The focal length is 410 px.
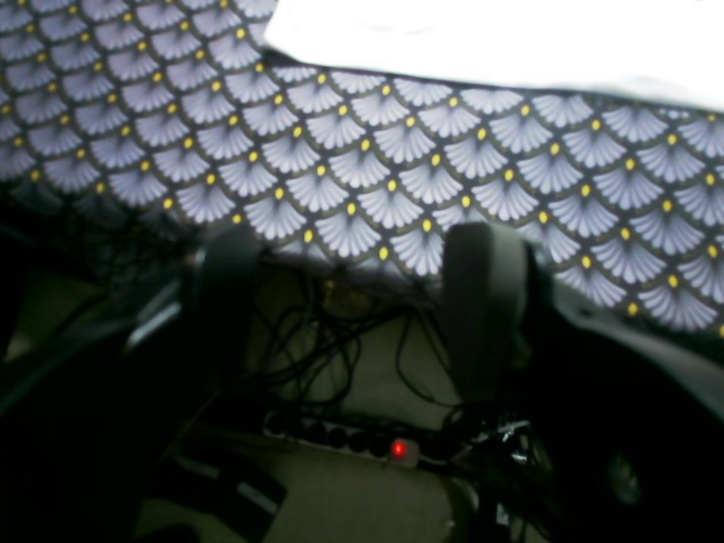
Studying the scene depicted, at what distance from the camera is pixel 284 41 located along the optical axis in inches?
9.89

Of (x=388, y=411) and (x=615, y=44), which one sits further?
(x=388, y=411)

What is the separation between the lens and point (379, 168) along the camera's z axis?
0.22 m

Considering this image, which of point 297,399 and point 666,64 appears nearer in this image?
point 666,64

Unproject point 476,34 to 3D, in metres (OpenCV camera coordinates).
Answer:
(0.068, -0.141, 0.246)

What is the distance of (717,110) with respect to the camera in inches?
8.77

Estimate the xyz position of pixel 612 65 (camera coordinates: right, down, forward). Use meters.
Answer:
(0.140, -0.116, 0.232)

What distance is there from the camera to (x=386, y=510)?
0.80m

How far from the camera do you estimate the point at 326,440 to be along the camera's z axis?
843mm

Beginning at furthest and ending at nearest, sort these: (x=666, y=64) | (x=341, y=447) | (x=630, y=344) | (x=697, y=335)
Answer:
1. (x=341, y=447)
2. (x=666, y=64)
3. (x=697, y=335)
4. (x=630, y=344)

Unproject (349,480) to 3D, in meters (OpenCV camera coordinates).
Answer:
(-0.026, 0.424, 0.823)

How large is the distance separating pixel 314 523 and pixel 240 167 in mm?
802

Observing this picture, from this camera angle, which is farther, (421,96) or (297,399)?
(297,399)

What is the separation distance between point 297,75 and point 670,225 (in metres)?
0.22

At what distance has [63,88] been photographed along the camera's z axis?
0.24m

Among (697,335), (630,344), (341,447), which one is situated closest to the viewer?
(630,344)

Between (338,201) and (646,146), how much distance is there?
0.17m

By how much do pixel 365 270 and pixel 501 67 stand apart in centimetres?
14.5

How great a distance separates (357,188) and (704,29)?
224 mm

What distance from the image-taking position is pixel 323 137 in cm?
23.0

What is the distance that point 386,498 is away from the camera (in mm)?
805

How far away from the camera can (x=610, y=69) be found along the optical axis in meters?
0.23

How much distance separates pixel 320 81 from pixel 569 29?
0.15m
